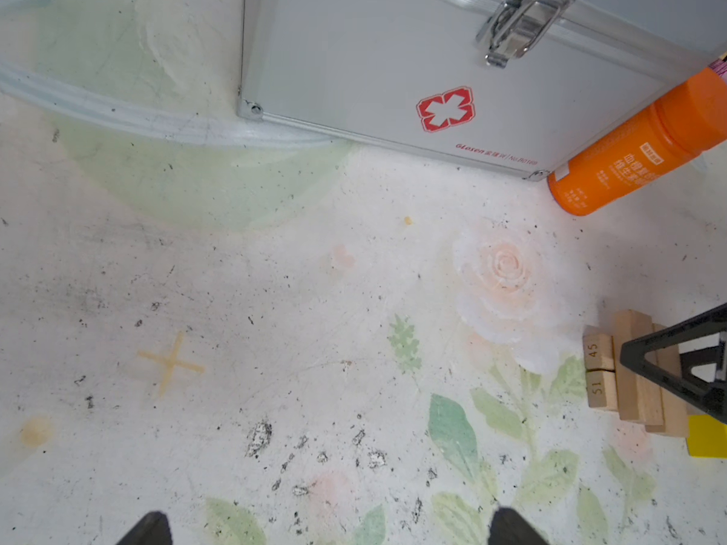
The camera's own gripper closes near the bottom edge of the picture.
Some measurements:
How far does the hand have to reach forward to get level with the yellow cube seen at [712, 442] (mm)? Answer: 171 mm
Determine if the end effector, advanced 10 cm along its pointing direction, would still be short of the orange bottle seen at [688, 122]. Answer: yes
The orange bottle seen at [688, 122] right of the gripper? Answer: yes
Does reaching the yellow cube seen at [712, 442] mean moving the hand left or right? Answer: right
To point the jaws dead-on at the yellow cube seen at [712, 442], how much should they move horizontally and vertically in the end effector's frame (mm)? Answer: right by 295 mm, then down by 142 mm
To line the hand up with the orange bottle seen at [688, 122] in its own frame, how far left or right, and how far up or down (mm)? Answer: right by 230 mm, then up by 68 mm
